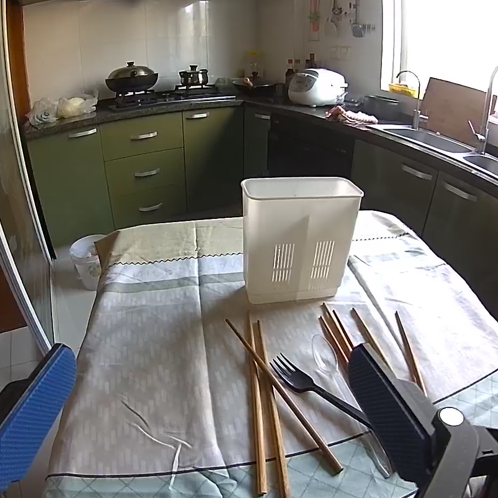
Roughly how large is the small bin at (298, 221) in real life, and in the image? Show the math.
Physical size ≈ 16.5 cm
Edges: (301, 177), (305, 299)
Apparent size = sqrt((305 - 301)^2 + (299 - 177)^2) = 122 px
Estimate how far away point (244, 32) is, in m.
2.09
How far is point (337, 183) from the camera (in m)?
0.41
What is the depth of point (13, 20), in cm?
128.5
